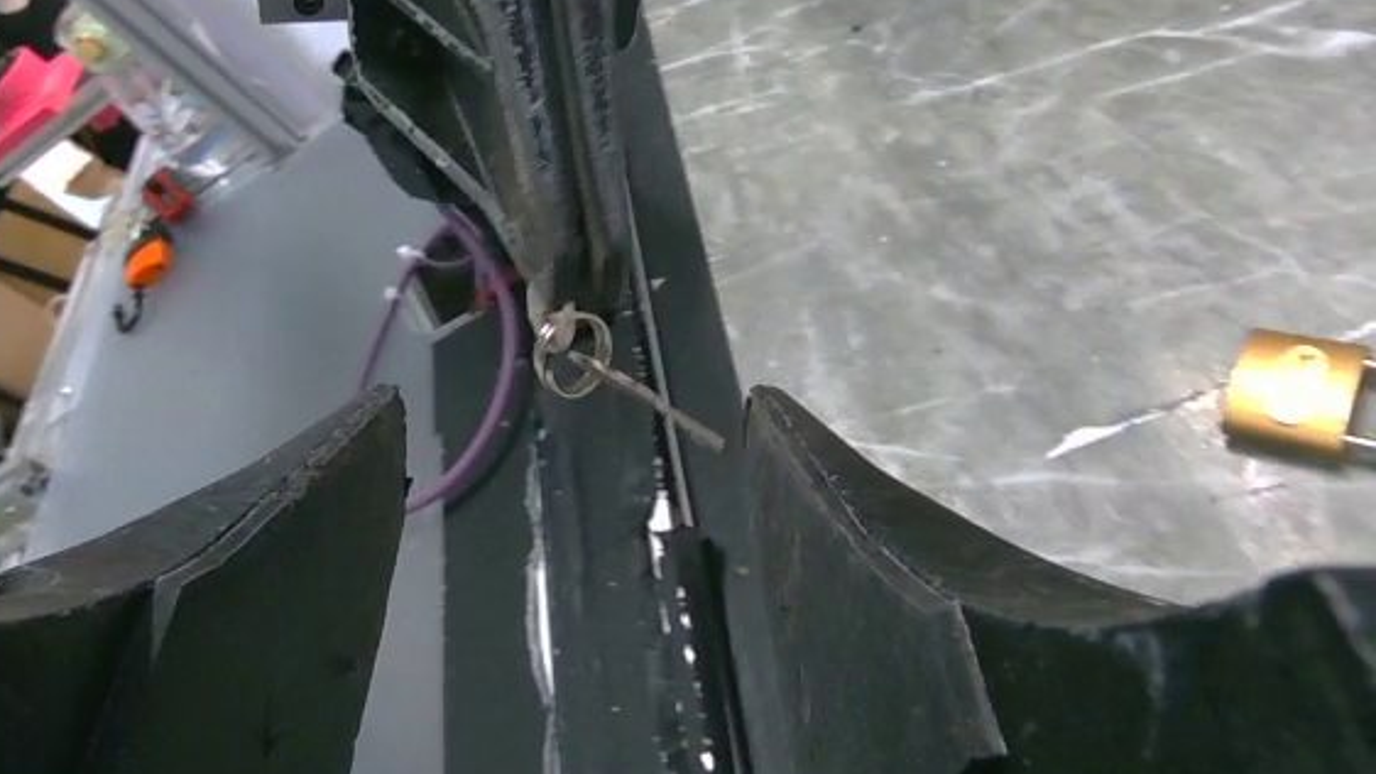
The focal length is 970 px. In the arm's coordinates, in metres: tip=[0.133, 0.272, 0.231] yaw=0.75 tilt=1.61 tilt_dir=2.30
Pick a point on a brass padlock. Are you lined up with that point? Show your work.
Brass padlock: pixel (1291, 395)
Spot straight below the gripper: (989, 769)
Error right in the picture ≈ 0.117 m
Error up in the picture ≈ 0.084 m
Picture right, in the arm's axes = (cos(yaw), sin(yaw)) = (cos(0.75), sin(0.75)) = (0.732, 0.682)
Picture up, in the arm's axes = (-sin(yaw), cos(yaw)) = (-0.682, 0.732)
Move = error right · picture right + error up · picture up = 0.117 · (0.732, 0.682) + 0.084 · (-0.682, 0.732) = (0.028, 0.141) m
Goal = tip + move = (0.133, 0.272) + (0.028, 0.141) = (0.161, 0.413) m
Distance to move = √(0.028² + 0.141²) = 0.144 m
Lined up (within 0.02 m)? 0.144 ≥ 0.02, so no
